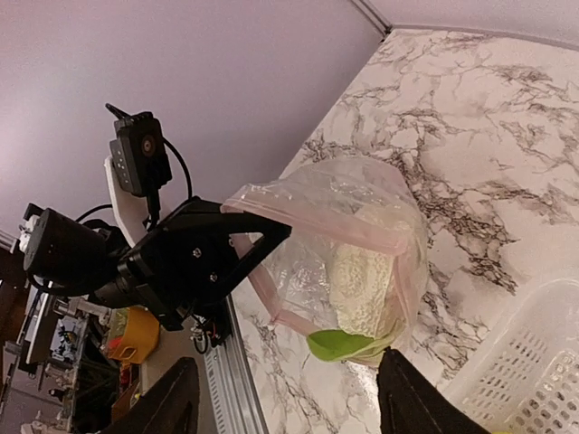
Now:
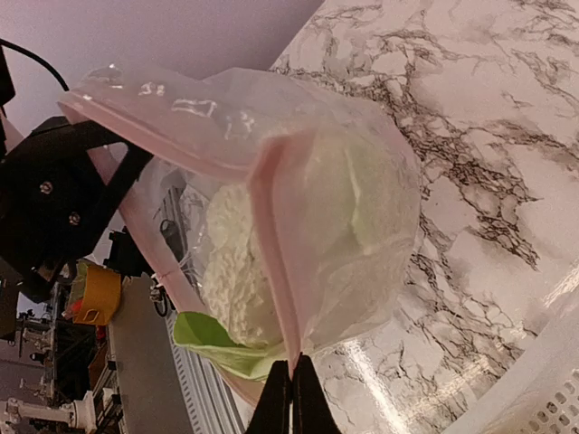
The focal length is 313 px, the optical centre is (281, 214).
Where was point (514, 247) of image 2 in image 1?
[497, 279]
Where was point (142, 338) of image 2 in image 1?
hidden
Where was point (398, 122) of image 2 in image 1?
[410, 187]
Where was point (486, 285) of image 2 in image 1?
[476, 310]
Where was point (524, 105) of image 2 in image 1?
[507, 167]
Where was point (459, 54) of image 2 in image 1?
[458, 129]
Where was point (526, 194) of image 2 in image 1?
[506, 238]
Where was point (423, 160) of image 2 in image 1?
[429, 217]
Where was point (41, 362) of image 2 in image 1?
[59, 398]
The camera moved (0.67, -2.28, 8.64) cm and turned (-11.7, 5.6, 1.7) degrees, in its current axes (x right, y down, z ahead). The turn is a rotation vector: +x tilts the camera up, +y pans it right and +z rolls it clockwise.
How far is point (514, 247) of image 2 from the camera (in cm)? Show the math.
Same point in image 1: (497, 279)
Lens distortion: too large to triangulate
Estimated depth ≈ 20.2 cm
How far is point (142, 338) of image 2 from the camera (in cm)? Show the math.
Same point in image 1: hidden, so can't triangulate
Estimated depth ≈ 64.9 cm
